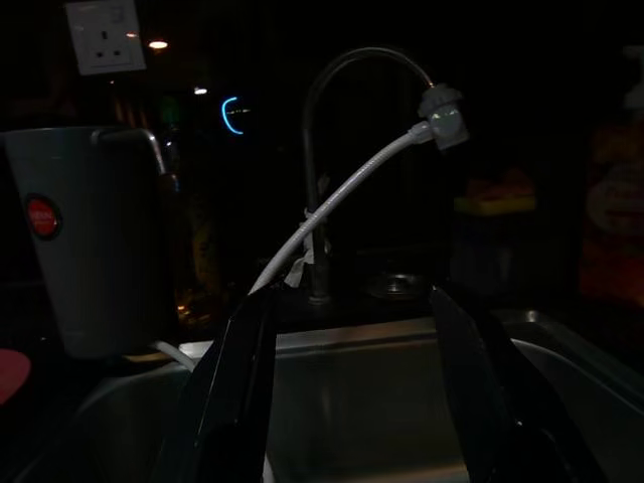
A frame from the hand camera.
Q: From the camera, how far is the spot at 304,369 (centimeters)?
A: 44.9
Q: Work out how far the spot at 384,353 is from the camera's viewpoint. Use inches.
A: 17.9
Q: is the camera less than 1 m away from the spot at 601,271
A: yes
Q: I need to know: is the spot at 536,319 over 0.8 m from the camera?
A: no
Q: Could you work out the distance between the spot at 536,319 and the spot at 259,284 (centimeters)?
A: 31.9
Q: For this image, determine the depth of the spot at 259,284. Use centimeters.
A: 37.1
